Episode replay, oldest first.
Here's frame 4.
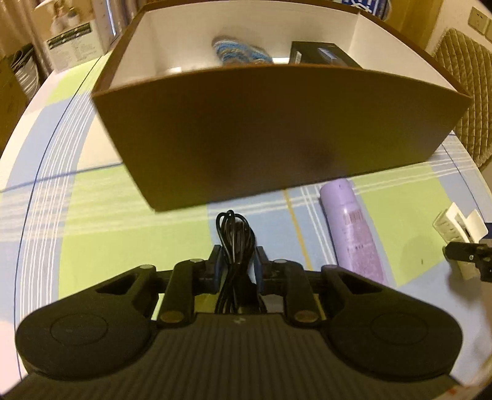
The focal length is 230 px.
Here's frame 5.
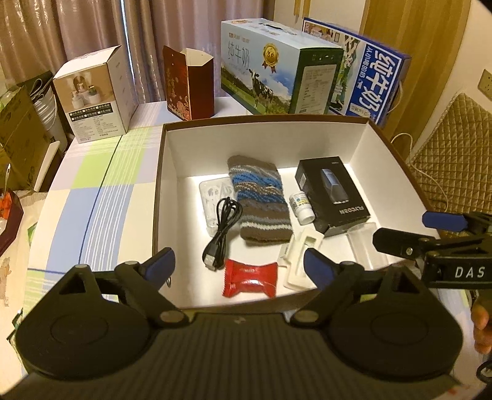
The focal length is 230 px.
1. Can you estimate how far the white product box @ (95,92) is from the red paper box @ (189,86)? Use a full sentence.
The real-world distance between the red paper box @ (189,86) and the white product box @ (95,92) is approximately 19.3 centimetres.
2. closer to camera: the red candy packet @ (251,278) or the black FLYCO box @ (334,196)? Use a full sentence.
Between the red candy packet @ (251,278) and the black FLYCO box @ (334,196), the one that comes first in depth is the red candy packet.
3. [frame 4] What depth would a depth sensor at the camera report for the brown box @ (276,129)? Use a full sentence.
Measured from the camera, the brown box @ (276,129) is 13.3 centimetres away.
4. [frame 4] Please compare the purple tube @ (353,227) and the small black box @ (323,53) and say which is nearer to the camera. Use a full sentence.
In the comparison between the purple tube @ (353,227) and the small black box @ (323,53), the closer to the camera is the purple tube.
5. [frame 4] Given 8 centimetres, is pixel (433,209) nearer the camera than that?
no
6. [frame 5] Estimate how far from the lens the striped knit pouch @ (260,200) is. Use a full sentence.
The z-distance from the camera to the striped knit pouch @ (260,200) is 32.2 centimetres.
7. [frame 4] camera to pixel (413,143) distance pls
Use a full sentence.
The camera is separated from pixel (413,143) by 18.2 centimetres.
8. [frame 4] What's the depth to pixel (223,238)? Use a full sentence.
Pixel (223,238) sits 15.7 centimetres from the camera.
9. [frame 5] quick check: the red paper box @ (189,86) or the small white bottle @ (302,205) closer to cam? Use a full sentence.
Of the red paper box @ (189,86) and the small white bottle @ (302,205), the lower depth value goes to the small white bottle.
